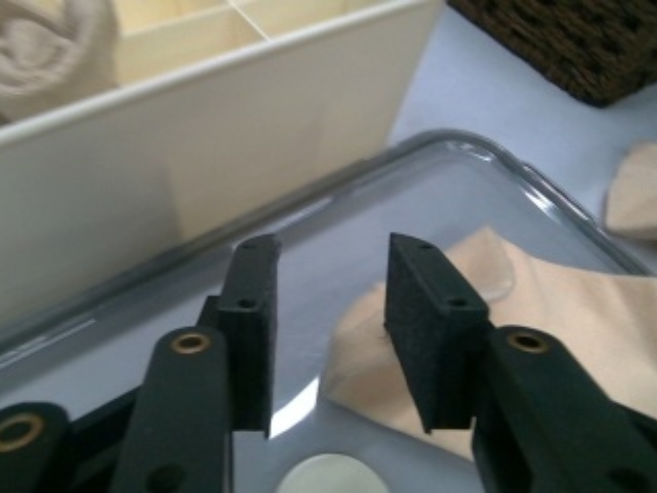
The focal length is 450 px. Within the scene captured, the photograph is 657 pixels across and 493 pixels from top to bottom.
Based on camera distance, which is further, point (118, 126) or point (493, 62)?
point (493, 62)

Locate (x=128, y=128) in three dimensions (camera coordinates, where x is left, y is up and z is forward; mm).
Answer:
(50, 29, 106)

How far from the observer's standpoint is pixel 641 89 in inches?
9.91

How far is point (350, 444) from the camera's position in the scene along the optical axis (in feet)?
0.45

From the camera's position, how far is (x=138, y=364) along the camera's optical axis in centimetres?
14.0

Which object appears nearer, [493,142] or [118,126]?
[118,126]

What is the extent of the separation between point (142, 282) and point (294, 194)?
2.67 inches

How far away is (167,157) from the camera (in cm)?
12.2

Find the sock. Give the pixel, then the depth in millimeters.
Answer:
[592, 329], 149 millimeters

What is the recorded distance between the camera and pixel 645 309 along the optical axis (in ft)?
0.49

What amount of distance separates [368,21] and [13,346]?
150 mm

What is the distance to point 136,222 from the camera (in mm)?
136

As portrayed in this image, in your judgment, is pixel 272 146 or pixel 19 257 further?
pixel 272 146

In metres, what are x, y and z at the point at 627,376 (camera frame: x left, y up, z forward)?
(-0.087, -0.038, 0.137)

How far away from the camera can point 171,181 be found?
13.1 centimetres

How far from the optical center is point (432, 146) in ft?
0.69

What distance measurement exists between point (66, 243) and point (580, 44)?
0.806 ft
